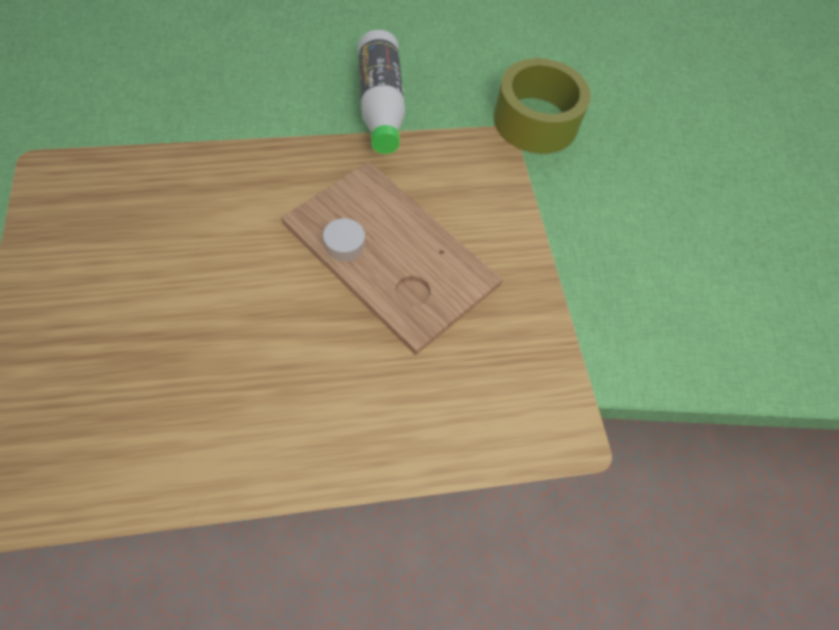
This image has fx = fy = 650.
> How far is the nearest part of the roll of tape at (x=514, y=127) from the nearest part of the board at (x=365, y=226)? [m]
About 0.146 m
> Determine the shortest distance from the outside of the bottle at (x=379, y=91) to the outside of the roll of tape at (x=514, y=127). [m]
About 0.105 m
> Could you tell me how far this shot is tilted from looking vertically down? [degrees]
About 30 degrees
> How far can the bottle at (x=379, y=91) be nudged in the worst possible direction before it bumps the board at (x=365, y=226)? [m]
About 0.014 m
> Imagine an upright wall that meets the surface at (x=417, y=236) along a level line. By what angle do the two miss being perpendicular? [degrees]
About 0 degrees
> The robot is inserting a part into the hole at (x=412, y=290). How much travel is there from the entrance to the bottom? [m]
About 0.009 m
